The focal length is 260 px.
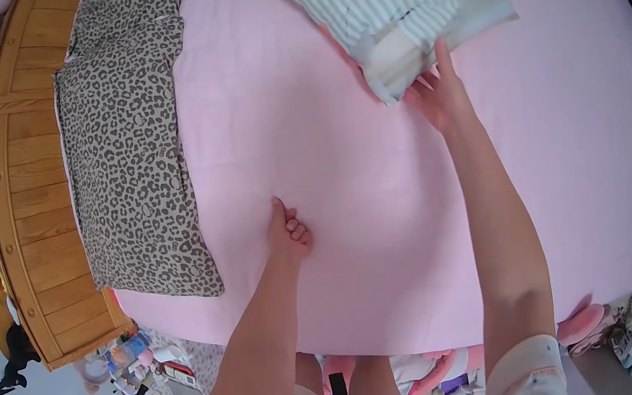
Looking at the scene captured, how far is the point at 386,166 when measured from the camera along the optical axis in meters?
0.470

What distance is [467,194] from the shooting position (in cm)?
27.3

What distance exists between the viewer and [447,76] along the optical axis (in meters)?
0.281

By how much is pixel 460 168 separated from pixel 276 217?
35.6 centimetres

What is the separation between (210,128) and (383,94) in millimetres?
351

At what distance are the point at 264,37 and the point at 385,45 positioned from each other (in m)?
0.269

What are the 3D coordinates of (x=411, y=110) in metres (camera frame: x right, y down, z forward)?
(0.176, -0.157, 0.437)

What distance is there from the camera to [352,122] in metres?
0.473

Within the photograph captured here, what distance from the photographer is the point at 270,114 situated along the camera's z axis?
1.628ft

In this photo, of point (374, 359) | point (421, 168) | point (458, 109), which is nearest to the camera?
point (458, 109)

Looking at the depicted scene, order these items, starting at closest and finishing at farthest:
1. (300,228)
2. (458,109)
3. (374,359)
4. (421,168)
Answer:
1. (458,109)
2. (421,168)
3. (300,228)
4. (374,359)

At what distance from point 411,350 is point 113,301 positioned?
899 mm

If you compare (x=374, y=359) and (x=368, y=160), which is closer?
(x=368, y=160)

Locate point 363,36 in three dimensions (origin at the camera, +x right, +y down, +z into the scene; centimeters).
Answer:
(7.5, -24.1, 33.6)

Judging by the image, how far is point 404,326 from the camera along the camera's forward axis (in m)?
0.512

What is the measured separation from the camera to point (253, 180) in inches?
20.57

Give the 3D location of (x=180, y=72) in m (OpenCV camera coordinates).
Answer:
(-0.305, -0.291, 0.492)

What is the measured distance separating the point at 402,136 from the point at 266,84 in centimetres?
28.2

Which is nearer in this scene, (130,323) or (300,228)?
(300,228)

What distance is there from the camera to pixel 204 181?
0.527m

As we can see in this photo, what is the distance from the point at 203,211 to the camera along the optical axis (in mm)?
539

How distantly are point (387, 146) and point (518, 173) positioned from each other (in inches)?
11.06

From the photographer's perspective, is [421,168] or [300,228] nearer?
[421,168]
